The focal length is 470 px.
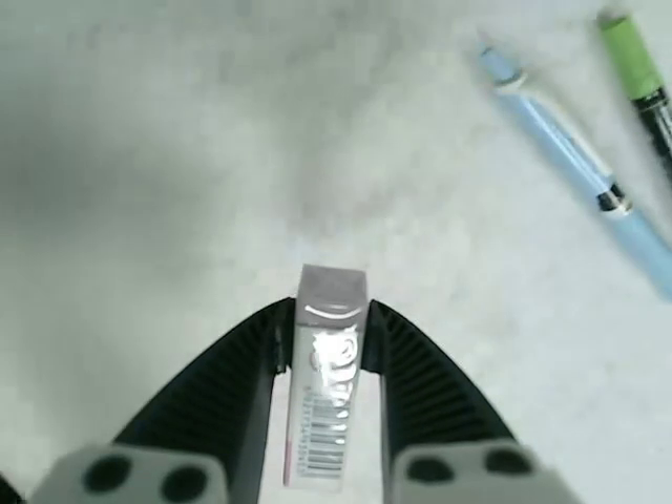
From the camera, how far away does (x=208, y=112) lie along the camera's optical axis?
0.163 metres

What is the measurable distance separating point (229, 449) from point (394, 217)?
11.2cm

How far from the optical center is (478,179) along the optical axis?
17.0 centimetres

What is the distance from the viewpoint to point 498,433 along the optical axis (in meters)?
0.087

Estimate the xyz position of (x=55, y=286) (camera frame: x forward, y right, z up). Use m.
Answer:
(0.192, -0.118, -0.014)

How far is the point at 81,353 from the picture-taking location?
204mm

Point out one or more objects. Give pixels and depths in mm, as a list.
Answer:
- blue pen (568, 156): 165 mm
- green pen (634, 58): 150 mm
- small labelled block (324, 390): 130 mm

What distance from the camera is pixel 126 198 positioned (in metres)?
0.176

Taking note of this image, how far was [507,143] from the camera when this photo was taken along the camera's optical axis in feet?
0.543

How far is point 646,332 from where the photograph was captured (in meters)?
0.196

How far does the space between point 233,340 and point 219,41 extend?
0.322ft

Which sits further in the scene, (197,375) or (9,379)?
(9,379)

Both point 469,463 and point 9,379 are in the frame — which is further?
point 9,379

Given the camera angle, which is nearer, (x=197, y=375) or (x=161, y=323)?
(x=197, y=375)

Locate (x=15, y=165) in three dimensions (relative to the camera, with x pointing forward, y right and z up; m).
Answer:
(0.172, -0.121, 0.032)

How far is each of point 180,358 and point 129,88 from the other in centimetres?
11.0

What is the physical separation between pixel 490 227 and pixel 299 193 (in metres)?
0.073

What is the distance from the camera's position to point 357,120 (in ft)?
0.534
